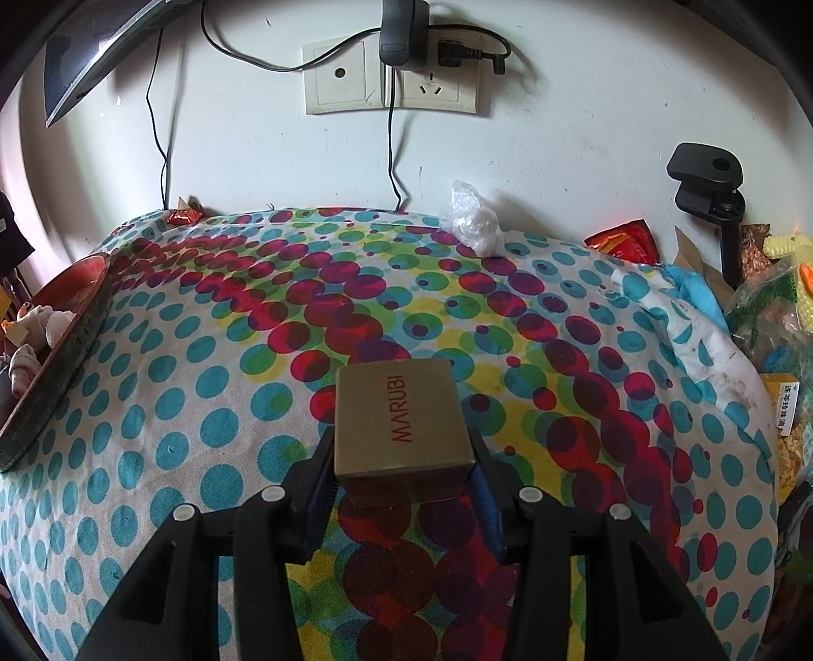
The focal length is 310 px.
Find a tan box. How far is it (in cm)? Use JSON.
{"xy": [401, 422], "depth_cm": 10.1}
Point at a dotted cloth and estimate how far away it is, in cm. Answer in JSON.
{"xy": [177, 397], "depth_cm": 15.3}
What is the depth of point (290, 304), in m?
0.21
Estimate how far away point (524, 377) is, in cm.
16.3
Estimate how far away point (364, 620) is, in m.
0.09
